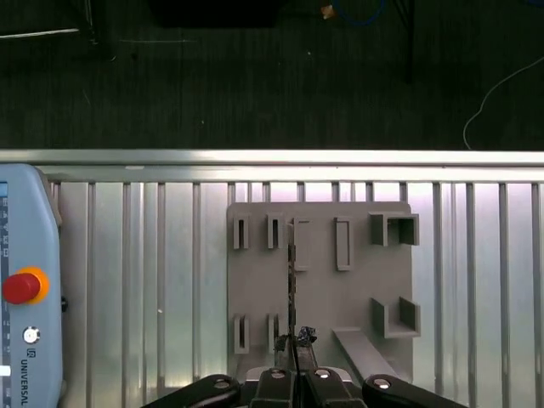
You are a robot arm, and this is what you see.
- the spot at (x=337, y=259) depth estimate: 0.369 meters
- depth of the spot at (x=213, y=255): 0.380 meters
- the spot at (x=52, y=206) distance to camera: 0.345 meters
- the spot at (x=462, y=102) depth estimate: 1.244 meters
